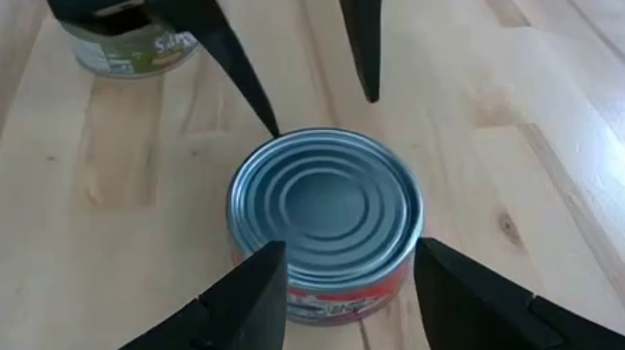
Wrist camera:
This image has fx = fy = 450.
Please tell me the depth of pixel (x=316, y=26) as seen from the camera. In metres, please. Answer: About 0.324 m from the camera.
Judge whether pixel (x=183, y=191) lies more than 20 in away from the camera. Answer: No
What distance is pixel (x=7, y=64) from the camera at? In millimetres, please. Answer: Maybe 290 mm.
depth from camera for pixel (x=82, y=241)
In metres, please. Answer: Its depth is about 0.212 m.
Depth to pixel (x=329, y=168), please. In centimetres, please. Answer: It's about 20.3 cm away.
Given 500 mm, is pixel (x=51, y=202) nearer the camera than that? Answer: Yes
